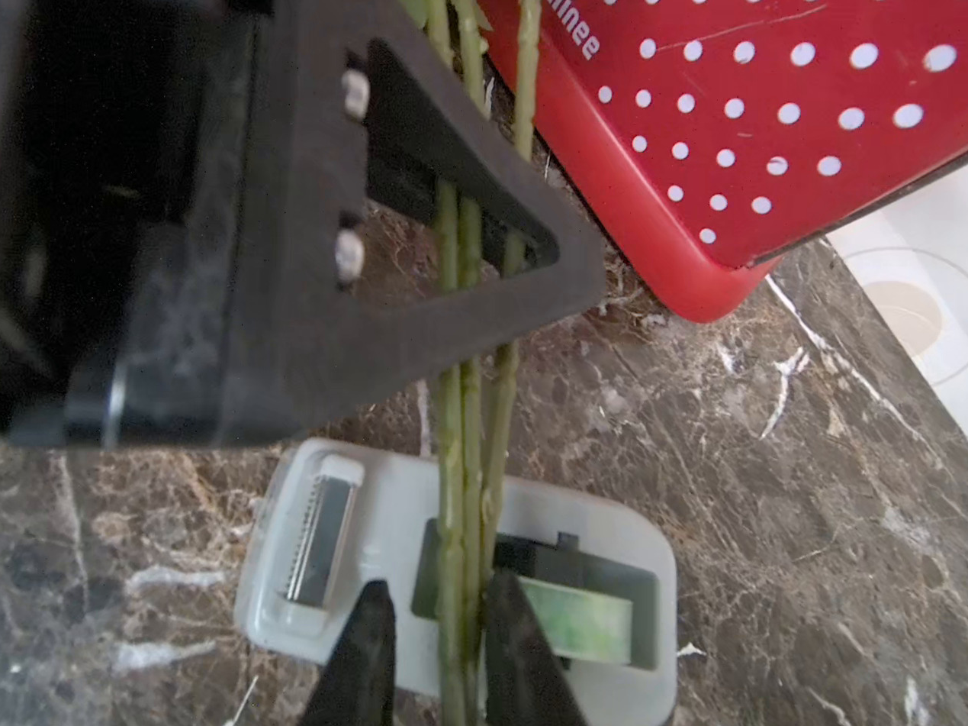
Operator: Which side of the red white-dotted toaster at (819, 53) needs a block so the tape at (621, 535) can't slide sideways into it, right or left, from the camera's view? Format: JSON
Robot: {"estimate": "left"}
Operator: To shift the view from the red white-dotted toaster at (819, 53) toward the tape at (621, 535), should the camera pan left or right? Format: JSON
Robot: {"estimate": "left"}
